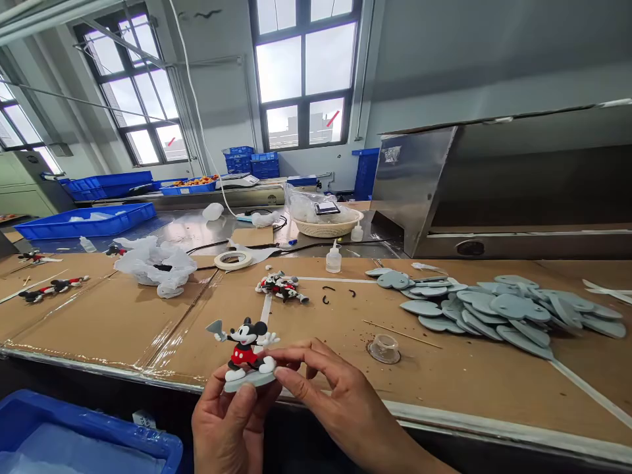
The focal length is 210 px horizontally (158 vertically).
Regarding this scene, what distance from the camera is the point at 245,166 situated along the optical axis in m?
2.656

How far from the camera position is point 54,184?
1.059 m

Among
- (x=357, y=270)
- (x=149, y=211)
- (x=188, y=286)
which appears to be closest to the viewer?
(x=188, y=286)

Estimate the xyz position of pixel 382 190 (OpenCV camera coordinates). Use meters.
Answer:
(0.219, -0.222, 0.856)

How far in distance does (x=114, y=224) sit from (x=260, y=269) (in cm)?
85.6

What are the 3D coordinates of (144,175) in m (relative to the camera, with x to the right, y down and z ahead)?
(-1.538, -0.771, 1.516)

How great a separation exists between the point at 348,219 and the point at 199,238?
582 mm

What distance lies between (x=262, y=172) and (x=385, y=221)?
7.623ft

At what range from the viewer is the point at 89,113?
7.000 ft

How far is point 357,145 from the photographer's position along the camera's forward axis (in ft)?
10.561

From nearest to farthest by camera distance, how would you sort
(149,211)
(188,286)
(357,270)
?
(188,286) < (357,270) < (149,211)

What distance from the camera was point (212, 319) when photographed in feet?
1.217

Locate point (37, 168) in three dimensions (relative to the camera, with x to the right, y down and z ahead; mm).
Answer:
(-1938, -668, 920)

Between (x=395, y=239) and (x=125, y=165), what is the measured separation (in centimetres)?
447.8

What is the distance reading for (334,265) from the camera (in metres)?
0.556

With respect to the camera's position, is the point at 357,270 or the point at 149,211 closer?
the point at 357,270

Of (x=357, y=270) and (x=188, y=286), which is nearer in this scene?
(x=188, y=286)

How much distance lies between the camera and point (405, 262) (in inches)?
25.37

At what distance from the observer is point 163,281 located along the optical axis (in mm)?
388

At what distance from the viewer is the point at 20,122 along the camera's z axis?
1.805m

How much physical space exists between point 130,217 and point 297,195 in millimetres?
909

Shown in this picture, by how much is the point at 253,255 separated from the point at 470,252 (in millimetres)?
551
